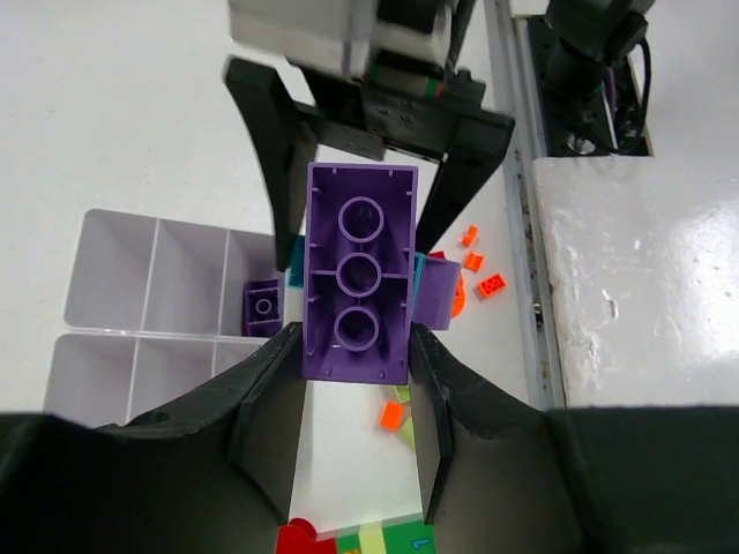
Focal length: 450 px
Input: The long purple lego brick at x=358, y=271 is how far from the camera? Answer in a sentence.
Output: The distance from the camera to the long purple lego brick at x=358, y=271 is 13.5 cm.
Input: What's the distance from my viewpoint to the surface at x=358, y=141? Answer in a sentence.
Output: From where the picture was taken, the surface at x=358, y=141 is about 23.9 cm away.
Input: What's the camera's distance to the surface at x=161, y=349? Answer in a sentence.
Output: The camera is separated from the surface at x=161, y=349 by 35.7 cm.
